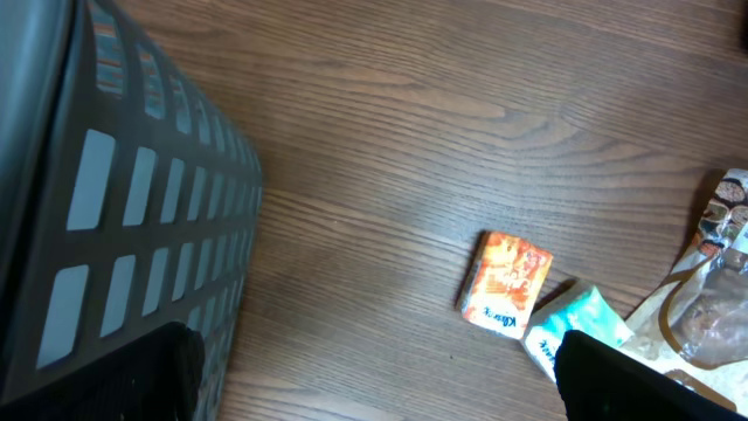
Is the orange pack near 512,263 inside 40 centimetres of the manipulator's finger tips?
yes

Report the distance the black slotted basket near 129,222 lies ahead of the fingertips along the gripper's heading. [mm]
around 36 millimetres

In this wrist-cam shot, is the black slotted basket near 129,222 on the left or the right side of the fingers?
left

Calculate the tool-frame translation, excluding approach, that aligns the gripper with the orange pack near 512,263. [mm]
right: 110 millimetres, down: 99 millimetres

